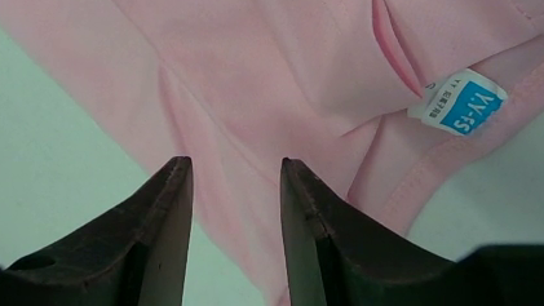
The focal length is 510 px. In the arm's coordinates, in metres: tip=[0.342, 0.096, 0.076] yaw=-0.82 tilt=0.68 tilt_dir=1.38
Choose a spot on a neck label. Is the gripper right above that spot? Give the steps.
Neck label: pixel (458, 103)
Where the gripper would land: (305, 103)
Error right in the image ~ 0.055 m
Error up in the image ~ 0.008 m
Image right, in the arm's axes = (cos(yaw), sin(yaw)) = (cos(-0.82), sin(-0.82)) = (0.682, -0.731)
Image up, in the arm's axes = (-sin(yaw), cos(yaw)) = (0.731, 0.682)
Move = error right * image right + error up * image up = 0.055 * (0.682, -0.731) + 0.008 * (0.731, 0.682) = (0.043, -0.035) m
Target = tip + move = (0.342, 0.096) + (0.043, -0.035) = (0.385, 0.061) m
Length of the move = sqrt(0.043**2 + (-0.035)**2) = 0.055 m
Lined up (within 0.02 m)? 0.055 >= 0.02, so no
